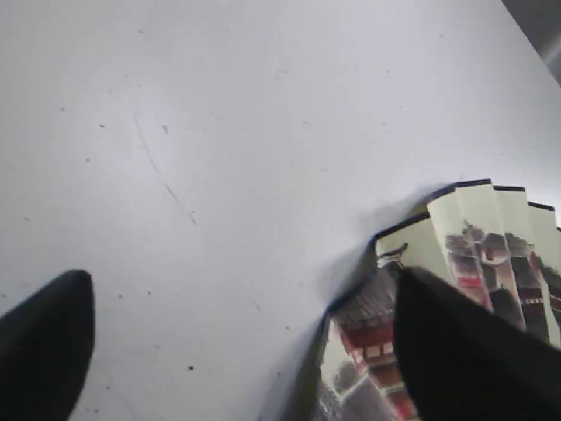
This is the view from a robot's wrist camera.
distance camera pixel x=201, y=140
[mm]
211 mm.

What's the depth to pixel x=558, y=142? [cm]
58 cm.

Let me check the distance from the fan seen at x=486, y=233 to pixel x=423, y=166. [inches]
3 in.

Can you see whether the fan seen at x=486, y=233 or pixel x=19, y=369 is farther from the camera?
The fan seen at x=486, y=233.

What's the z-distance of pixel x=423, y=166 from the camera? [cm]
35 cm.

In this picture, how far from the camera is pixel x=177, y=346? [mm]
186 mm.

